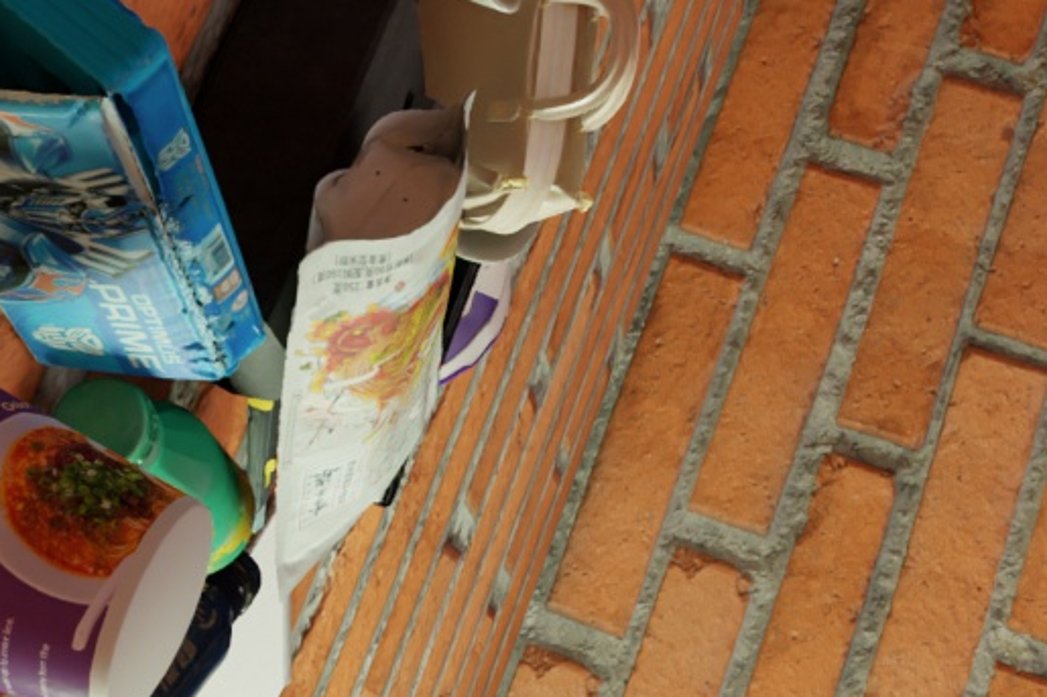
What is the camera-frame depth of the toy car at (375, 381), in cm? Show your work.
Edges: (373, 239), (337, 539)
Physical span parallel to the image plane ≈ 19.7 cm
Span in pixels = √((373 − 337)² + (539 − 239)²) = 302 px
Focal length ≈ 1870 px
Distance = focal length × physical span ÷ span in pixels = 1870 × 19.7 ÷ 302 = 122.0 cm
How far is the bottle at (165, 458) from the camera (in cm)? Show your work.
Edges: (71, 387), (242, 555)
Physical span parallel to the image plane ≈ 11.3 cm
Span in pixels = √((242 − 71)² + (555 − 387)²) = 240 px
Distance = focal length × physical span ÷ span in pixels = 1870 × 11.3 ÷ 240 = 88.0 cm
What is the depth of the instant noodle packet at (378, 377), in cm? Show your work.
Edges: (391, 112), (326, 552)
Physical span parallel to the image plane ≈ 21.4 cm
Span in pixels = √((391 − 326)² + (552 − 112)²) = 445 px
Distance = focal length × physical span ÷ span in pixels = 1870 × 21.4 ÷ 445 = 89.9 cm
